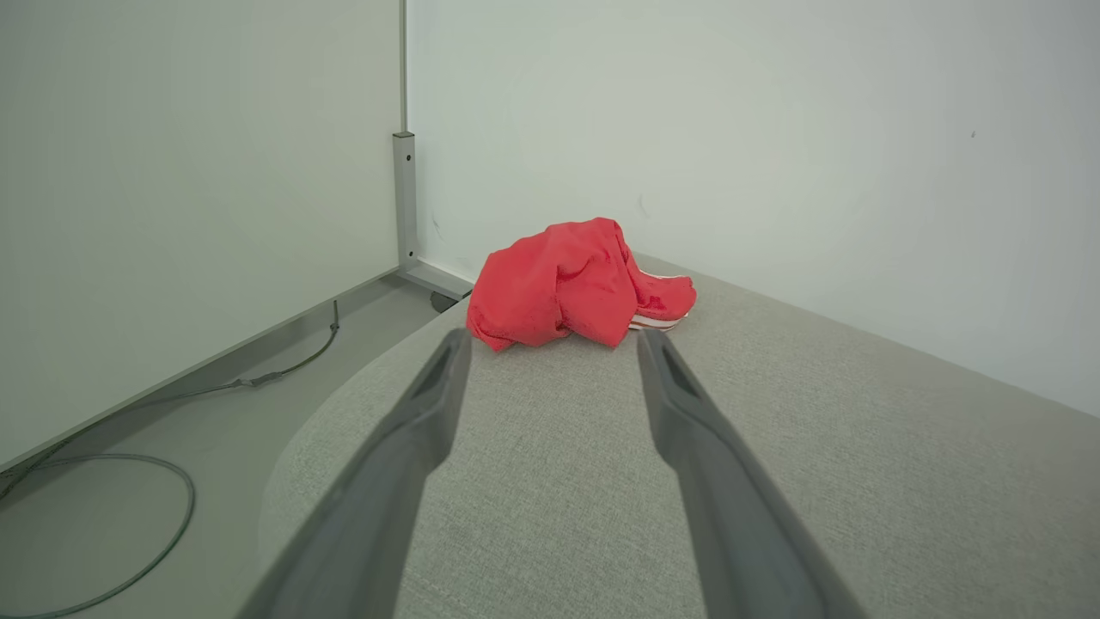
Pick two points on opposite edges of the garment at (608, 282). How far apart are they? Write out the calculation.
Actual size ≈ 20.8 cm
Edges: (474, 286), (690, 280)
Size in the image = √((690 − 474)² + (286 − 280)²) = 216 px
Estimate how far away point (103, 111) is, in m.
0.444
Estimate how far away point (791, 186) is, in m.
0.604
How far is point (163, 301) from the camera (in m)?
0.559
